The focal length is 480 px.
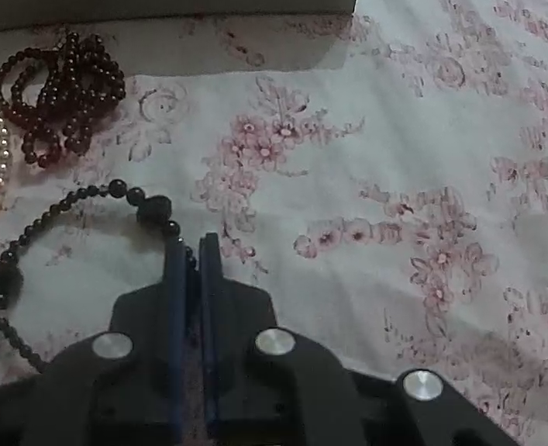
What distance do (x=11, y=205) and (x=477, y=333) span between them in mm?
146

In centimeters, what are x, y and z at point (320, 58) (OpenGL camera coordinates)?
(1.9, 6.2, -17.6)

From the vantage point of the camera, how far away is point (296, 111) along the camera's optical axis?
0.532ft

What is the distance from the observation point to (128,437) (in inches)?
2.71

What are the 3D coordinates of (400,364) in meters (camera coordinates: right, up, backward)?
(0.035, -0.039, -0.122)

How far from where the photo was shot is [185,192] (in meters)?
0.143

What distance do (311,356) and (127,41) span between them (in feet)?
0.488

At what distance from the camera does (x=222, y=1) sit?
175 mm

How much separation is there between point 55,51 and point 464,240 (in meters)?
0.166

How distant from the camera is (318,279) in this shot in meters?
0.133

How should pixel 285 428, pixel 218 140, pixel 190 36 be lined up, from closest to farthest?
pixel 285 428, pixel 218 140, pixel 190 36

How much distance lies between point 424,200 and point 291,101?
57 millimetres

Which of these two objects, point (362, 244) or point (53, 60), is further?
point (53, 60)

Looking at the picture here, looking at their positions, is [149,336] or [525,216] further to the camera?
[525,216]

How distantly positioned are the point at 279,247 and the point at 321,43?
0.091m

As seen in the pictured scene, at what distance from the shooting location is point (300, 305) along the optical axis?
0.422 ft

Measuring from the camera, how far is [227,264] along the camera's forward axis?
0.435ft

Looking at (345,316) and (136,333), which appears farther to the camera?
(345,316)

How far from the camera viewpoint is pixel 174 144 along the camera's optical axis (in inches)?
5.96

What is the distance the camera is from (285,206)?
5.64 inches

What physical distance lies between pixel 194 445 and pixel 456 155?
122 millimetres

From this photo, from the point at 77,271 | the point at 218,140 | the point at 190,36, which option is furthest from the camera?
the point at 190,36

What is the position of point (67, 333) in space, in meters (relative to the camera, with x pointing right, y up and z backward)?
(-0.054, -0.032, -0.118)
